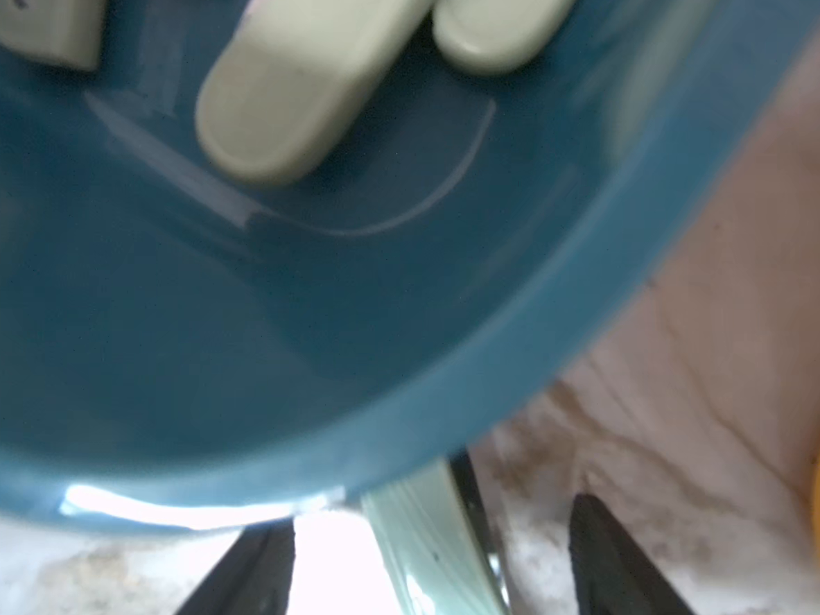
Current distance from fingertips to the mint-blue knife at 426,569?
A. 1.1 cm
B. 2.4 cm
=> A
